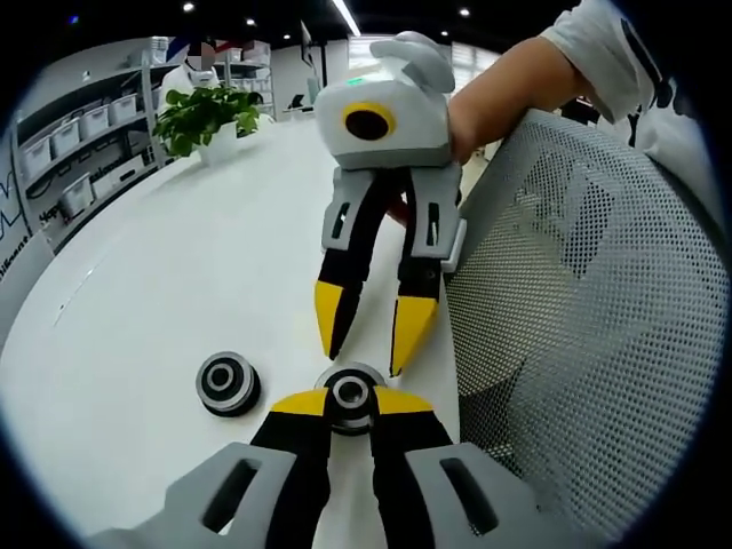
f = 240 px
**Question:** Kindly provide the distance between the spot at pixel column 313, row 317 and the spot at pixel column 165, row 238. I need it in mm.
**Answer:** Just about 306 mm.

**Question:** depth from camera for the spot at pixel column 386, row 223
I need it in mm.
**Answer:** Roughly 287 mm.

**Question:** Which object lies further away from the lens, the spot at pixel column 320, row 167 or the spot at pixel column 313, row 317?
**Answer:** The spot at pixel column 320, row 167, by depth.

